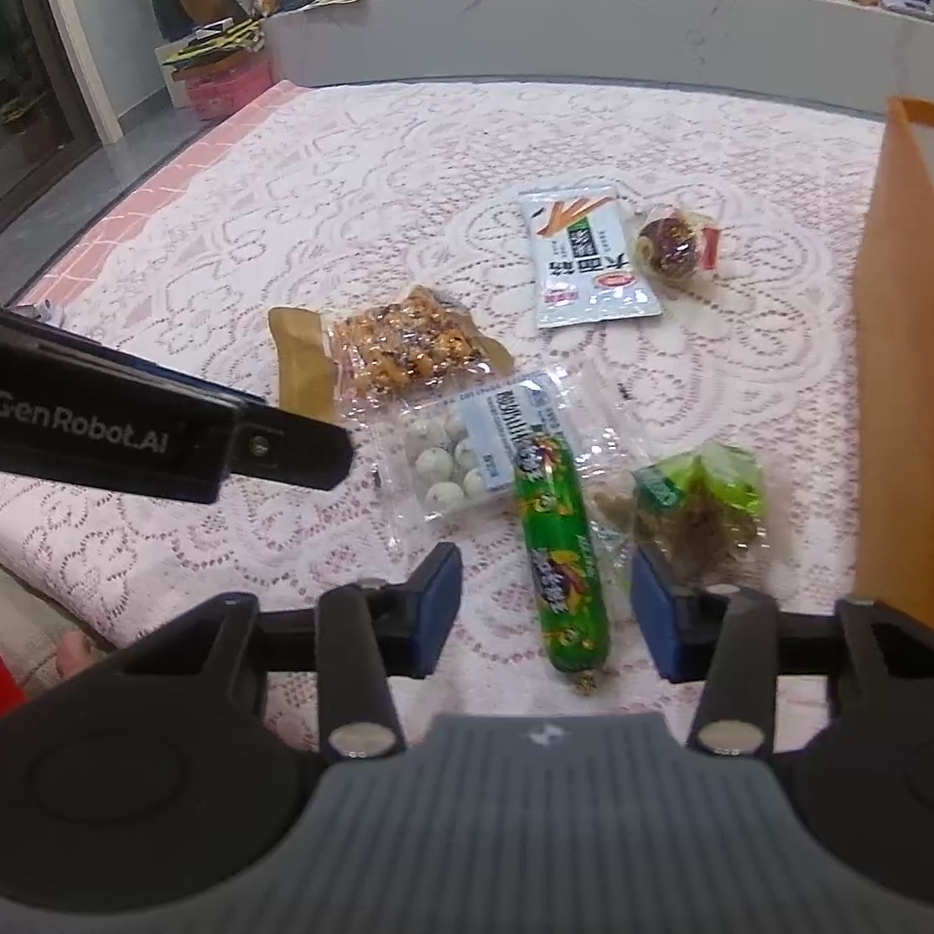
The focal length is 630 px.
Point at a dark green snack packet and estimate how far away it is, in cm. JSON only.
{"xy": [574, 625], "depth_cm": 20.0}
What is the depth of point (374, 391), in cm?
29.6
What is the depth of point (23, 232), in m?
1.732
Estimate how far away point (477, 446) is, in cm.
26.1
